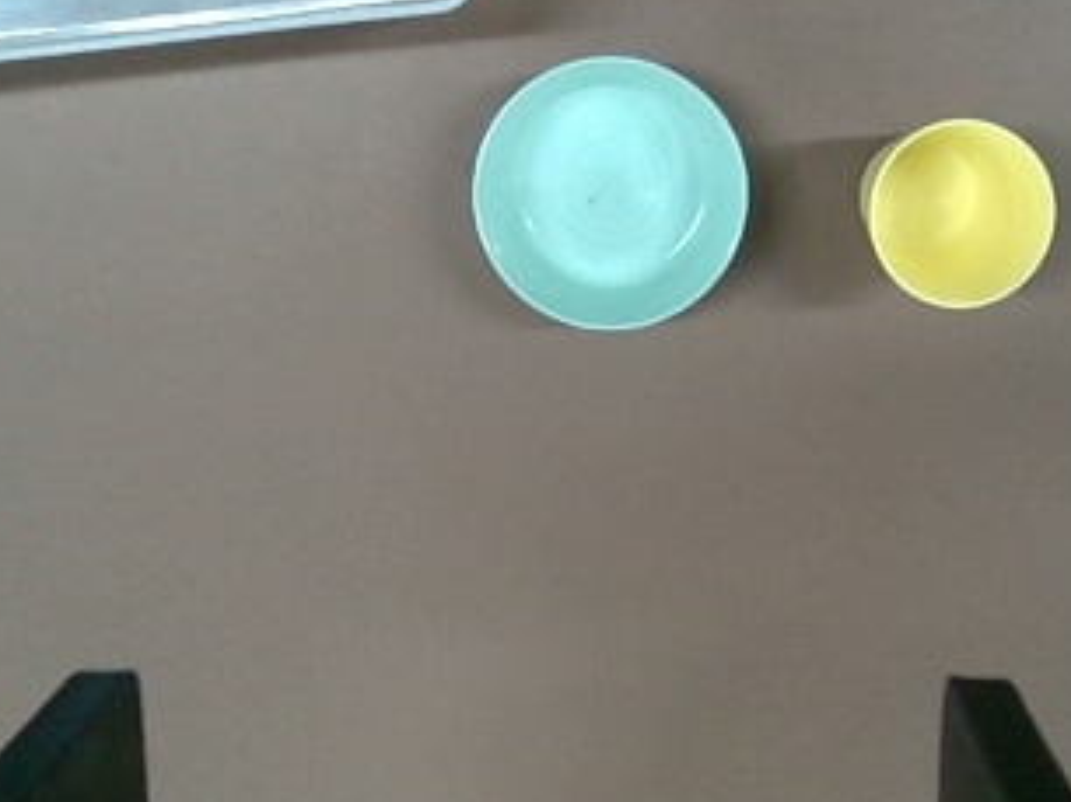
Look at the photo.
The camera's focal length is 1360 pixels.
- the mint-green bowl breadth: 12 centimeters
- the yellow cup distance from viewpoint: 59 centimeters
